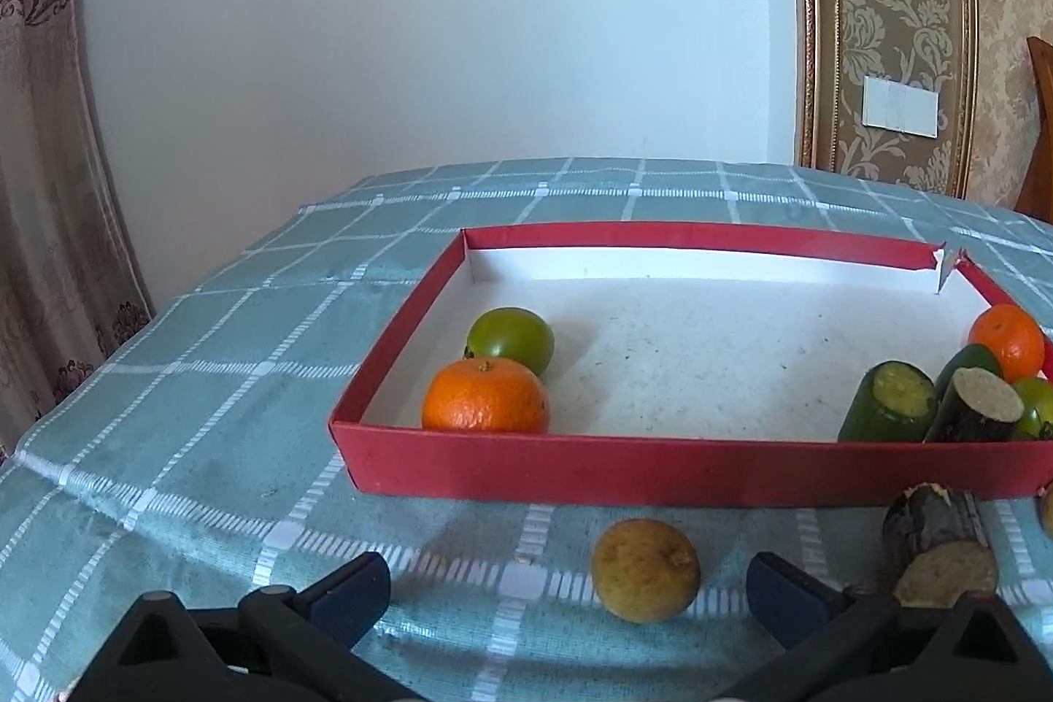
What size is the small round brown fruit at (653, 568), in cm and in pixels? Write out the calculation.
Real size ≈ 2.9 cm
Edge pixels: (592, 577), (699, 563)
Apparent size = √((699 − 592)² + (577 − 563)²) = 108 px
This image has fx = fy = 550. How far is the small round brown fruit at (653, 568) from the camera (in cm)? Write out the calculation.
Depth = focal length × real size ÷ apparent size = 550 × 2.9 ÷ 108 = 14.8 cm
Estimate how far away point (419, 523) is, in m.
0.180
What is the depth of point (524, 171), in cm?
58.9
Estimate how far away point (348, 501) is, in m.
0.191
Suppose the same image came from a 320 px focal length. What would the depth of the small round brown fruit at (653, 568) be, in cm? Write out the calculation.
Depth = focal length × real size ÷ apparent size = 320 × 2.9 ÷ 108 = 8.6 cm
